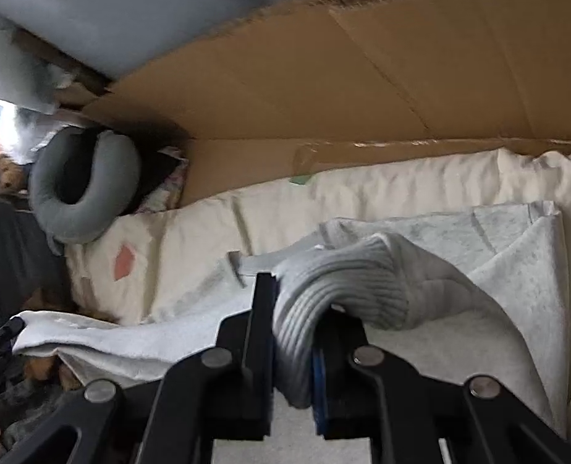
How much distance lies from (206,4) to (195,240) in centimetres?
37.9

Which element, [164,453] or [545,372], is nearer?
[164,453]

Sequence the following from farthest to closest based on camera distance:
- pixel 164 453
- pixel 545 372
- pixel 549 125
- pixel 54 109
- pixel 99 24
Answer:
pixel 54 109
pixel 99 24
pixel 549 125
pixel 545 372
pixel 164 453

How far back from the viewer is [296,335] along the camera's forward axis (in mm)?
97

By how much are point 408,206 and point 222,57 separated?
272mm

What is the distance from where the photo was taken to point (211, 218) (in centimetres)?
61.6

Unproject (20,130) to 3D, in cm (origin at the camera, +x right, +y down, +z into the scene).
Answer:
(-59.1, -20.5, 66.7)

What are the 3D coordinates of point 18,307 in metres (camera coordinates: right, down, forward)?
(-0.636, 0.204, 0.735)

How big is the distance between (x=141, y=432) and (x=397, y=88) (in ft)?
1.146

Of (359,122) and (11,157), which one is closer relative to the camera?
(359,122)

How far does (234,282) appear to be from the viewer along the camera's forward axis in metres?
0.530

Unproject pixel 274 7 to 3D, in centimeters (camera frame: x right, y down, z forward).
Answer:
(-1.1, -20.7, 30.6)

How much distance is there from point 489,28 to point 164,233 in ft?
2.092

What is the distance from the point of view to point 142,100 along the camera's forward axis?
644 millimetres

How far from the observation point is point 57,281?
784 mm

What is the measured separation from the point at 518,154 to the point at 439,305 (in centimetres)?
29.0

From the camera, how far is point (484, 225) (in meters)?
0.322

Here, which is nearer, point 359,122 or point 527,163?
point 527,163

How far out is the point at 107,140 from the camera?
0.716 m

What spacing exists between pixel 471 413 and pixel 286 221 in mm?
446

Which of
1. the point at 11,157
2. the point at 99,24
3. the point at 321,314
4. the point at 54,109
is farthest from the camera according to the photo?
the point at 11,157

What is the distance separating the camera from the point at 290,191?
52.4 centimetres

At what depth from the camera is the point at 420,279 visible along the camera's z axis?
0.402 ft
